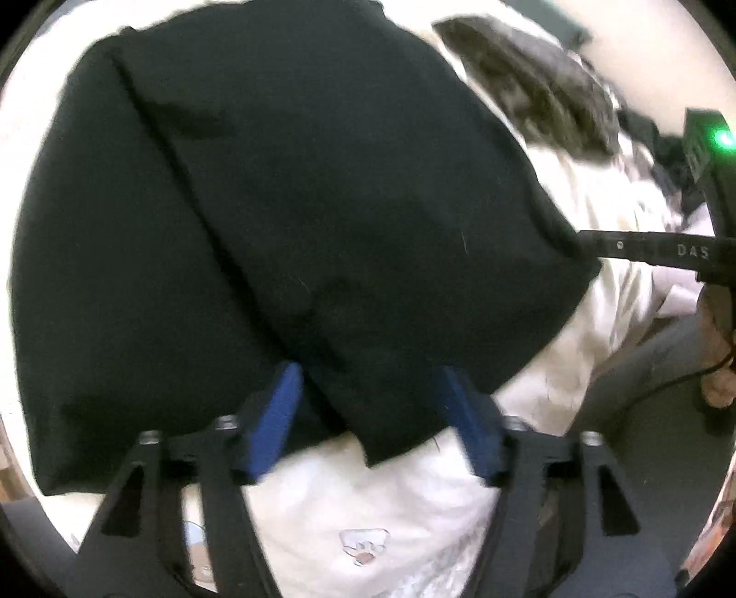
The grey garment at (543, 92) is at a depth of 8.9 in.
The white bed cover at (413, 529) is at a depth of 5.2 in.
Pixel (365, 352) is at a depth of 5.9 in.
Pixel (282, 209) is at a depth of 5.9 in.
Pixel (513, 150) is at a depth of 8.2 in.
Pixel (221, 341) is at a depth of 5.3 in.
